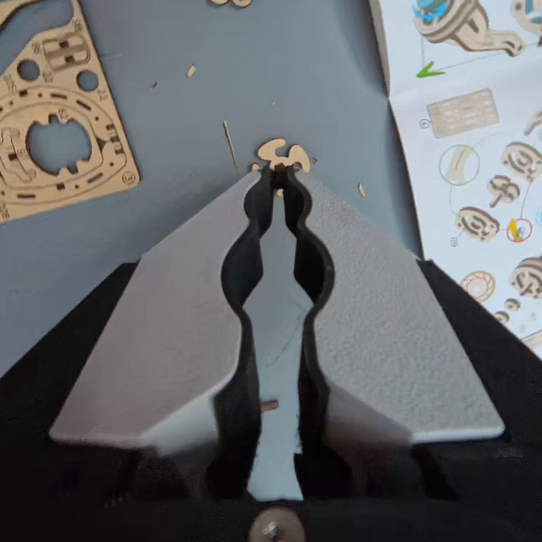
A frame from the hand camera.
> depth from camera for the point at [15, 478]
Roughly 6.4 centimetres
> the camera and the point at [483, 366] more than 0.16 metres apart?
No
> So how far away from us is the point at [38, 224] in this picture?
Roughly 18.5 centimetres
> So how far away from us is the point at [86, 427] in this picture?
Roughly 7.0 centimetres
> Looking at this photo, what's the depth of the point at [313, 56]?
Roughly 16.1 centimetres
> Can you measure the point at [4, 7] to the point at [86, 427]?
Roughly 15.3 centimetres
